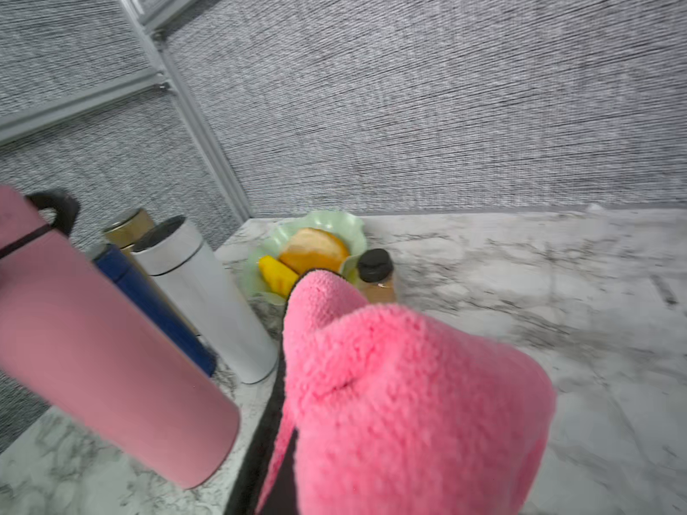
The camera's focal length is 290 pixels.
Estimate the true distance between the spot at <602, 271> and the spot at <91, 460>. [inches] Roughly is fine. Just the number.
28
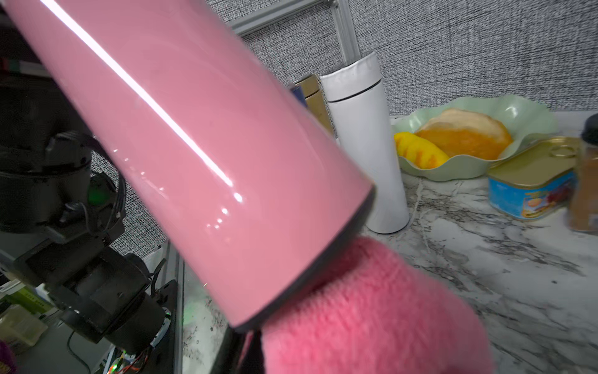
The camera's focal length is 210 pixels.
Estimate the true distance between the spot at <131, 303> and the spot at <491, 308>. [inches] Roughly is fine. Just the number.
17
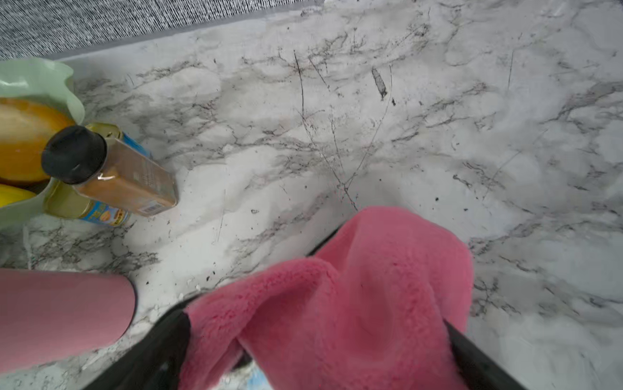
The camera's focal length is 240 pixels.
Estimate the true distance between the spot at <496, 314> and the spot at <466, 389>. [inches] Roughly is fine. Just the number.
7
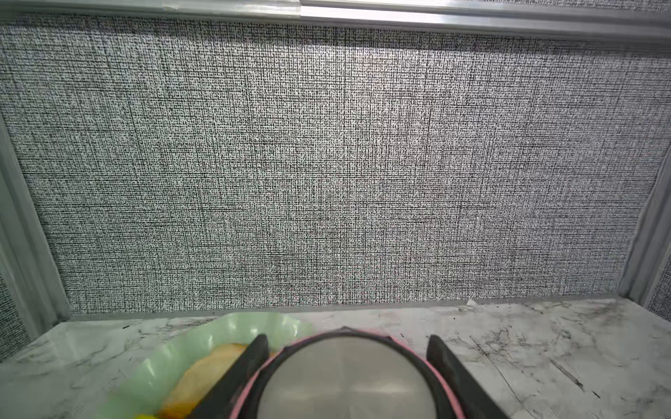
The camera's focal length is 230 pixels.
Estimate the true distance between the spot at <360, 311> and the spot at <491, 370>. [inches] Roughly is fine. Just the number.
9
